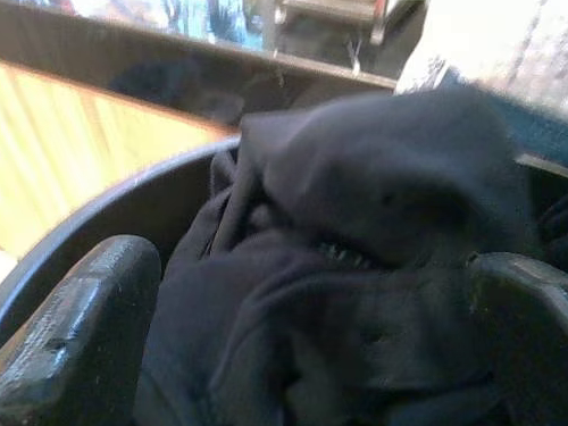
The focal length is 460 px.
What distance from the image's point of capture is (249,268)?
16.9 cm

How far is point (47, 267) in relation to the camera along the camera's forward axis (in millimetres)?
182

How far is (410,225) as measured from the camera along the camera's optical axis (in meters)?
0.15

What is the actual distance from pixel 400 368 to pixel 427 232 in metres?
0.04

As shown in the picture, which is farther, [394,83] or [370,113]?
[394,83]

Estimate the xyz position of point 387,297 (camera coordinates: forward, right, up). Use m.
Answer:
(0.146, 0.033, -0.027)

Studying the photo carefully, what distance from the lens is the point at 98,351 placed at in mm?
67

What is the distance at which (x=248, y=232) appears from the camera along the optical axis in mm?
214

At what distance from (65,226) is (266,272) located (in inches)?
3.96

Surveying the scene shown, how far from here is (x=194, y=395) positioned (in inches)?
6.61

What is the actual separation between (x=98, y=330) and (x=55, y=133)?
0.81 meters

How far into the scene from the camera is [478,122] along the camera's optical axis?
0.528 ft

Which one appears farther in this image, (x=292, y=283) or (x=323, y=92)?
(x=323, y=92)

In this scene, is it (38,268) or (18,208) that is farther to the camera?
(18,208)

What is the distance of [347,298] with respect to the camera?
14.9 centimetres

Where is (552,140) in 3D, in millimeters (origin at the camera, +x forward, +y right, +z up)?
(245, 142, 38)

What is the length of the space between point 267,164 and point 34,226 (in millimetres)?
908

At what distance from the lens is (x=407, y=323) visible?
141 mm

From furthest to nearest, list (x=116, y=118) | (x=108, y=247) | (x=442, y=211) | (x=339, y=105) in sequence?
1. (x=116, y=118)
2. (x=339, y=105)
3. (x=442, y=211)
4. (x=108, y=247)

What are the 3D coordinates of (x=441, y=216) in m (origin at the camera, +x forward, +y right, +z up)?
(0.149, 0.050, -0.001)

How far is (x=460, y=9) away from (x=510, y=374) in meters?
0.21

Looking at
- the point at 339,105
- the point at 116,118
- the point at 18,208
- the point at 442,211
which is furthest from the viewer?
the point at 18,208

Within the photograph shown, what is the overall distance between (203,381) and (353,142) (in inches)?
4.04
